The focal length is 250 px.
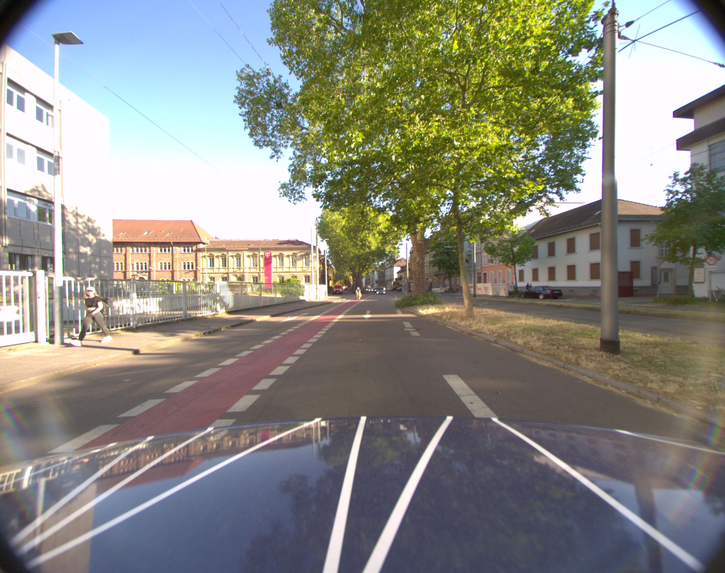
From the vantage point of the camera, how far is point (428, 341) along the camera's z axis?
7496 millimetres

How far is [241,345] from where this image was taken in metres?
8.00

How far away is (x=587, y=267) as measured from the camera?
28658 millimetres

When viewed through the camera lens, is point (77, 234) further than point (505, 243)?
No

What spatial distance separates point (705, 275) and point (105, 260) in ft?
187

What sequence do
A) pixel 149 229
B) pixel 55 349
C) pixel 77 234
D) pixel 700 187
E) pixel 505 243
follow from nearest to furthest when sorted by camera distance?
pixel 55 349 → pixel 700 187 → pixel 77 234 → pixel 505 243 → pixel 149 229

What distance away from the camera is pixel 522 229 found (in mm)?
32899

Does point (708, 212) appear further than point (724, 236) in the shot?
Yes

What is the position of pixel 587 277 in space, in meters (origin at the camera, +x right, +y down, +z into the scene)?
(25.18, -1.27, 28.63)

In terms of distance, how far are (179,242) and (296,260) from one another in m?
23.7

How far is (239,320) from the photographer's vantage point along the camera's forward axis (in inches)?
538

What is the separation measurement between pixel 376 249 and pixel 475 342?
180 ft

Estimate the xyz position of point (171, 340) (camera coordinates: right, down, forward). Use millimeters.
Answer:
(-6511, 1723, 8626)

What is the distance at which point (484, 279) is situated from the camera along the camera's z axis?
49.6 m

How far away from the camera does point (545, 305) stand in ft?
59.1

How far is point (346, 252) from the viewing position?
59.0m

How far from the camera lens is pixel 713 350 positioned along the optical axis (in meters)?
6.37

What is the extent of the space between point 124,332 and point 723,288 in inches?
1430

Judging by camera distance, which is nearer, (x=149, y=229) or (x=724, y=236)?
(x=724, y=236)

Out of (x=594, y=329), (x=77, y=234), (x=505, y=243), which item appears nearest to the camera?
(x=594, y=329)

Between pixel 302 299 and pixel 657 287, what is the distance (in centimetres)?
3730

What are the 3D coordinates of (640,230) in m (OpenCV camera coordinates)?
(28.31, -6.06, 26.07)

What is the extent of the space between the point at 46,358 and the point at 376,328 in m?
9.23
